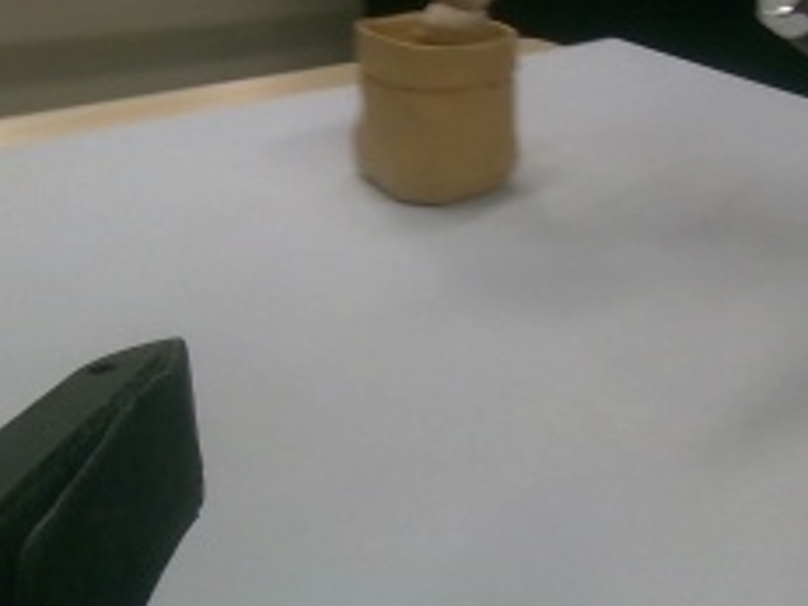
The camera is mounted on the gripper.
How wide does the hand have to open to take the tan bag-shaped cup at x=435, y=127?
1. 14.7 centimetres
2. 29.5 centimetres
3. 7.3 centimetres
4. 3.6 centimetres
3

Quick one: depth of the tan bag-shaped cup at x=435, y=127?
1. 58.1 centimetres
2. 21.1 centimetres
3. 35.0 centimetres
3

